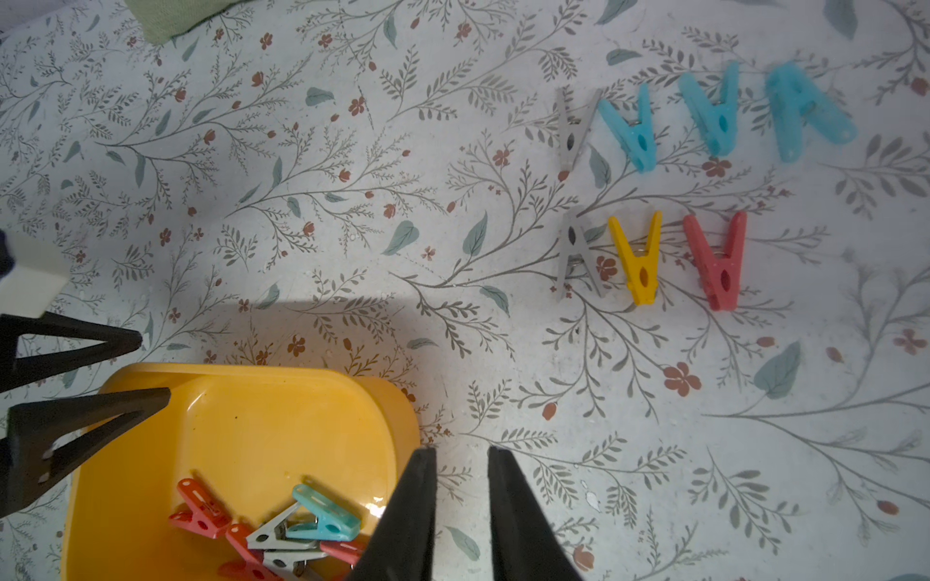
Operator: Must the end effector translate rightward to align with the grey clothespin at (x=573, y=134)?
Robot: Yep.
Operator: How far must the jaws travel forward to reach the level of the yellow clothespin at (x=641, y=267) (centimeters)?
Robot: 12.1 centimeters.
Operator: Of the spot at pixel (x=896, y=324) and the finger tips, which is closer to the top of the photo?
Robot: The spot at pixel (x=896, y=324).
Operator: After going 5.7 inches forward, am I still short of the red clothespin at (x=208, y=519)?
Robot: Nope.
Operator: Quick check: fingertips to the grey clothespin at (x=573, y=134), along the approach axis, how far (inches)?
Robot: 7.1 inches.
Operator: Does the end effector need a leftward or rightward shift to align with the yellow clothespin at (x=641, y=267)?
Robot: Right.
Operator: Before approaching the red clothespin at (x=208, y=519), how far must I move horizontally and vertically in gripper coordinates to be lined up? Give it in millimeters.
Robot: 197 millimeters to the left and 176 millimeters down.
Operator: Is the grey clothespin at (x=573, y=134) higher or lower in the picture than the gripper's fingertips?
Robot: Higher.
